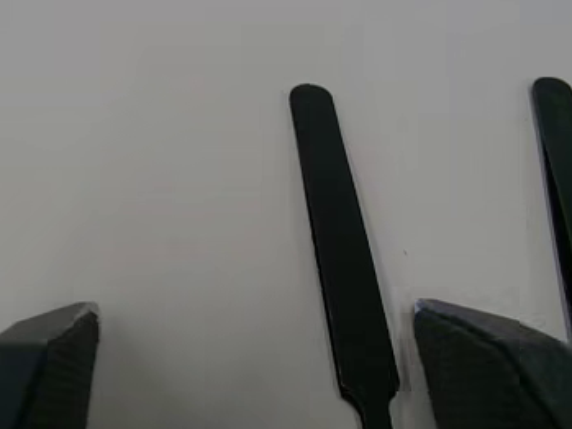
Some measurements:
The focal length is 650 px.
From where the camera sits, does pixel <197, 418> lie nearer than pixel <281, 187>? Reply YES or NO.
YES
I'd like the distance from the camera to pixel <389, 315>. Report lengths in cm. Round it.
11 cm
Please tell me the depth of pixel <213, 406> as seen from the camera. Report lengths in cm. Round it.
10 cm
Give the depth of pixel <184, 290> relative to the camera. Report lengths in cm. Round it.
11 cm
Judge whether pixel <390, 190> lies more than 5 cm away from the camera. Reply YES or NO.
YES
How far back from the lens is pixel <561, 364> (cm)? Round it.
7 cm
